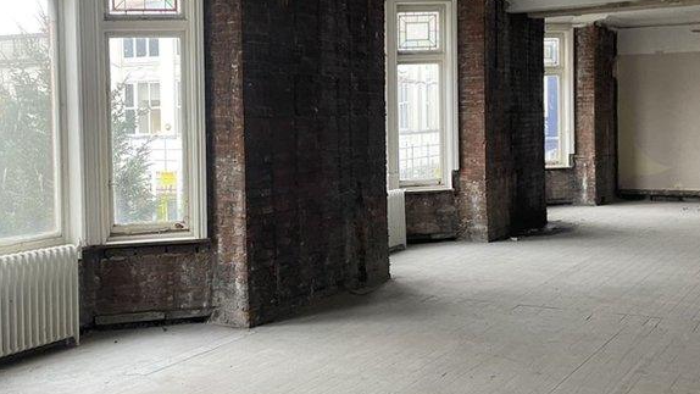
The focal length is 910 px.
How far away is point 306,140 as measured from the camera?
25.0ft

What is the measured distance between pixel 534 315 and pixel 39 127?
4084mm

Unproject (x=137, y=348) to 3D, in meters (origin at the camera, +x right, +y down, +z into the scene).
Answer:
(-1.49, 1.06, 6.25)

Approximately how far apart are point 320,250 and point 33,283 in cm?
267

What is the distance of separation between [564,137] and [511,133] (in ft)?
13.3

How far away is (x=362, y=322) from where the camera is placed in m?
7.07

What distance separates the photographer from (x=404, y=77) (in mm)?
11467

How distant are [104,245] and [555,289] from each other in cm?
415

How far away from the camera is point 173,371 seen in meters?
5.65

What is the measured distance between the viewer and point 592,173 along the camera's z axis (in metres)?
16.2

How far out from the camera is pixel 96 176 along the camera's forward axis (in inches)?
260

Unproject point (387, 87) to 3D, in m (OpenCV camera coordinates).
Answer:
(0.44, -1.33, 11.15)

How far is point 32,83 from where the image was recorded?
245 inches

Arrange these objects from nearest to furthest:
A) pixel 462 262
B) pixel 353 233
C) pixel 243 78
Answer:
pixel 243 78 → pixel 353 233 → pixel 462 262

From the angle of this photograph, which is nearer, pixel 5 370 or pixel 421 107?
pixel 5 370

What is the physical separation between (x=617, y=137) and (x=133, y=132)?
12589mm

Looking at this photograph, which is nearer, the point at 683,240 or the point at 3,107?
the point at 3,107

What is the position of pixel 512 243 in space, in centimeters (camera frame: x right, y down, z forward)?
(204, 59, 1173)

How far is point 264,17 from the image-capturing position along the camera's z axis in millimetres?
7040

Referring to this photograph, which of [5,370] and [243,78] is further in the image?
[243,78]

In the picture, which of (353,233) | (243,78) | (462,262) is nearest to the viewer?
(243,78)

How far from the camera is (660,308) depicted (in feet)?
25.1

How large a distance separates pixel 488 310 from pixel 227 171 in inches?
96.1
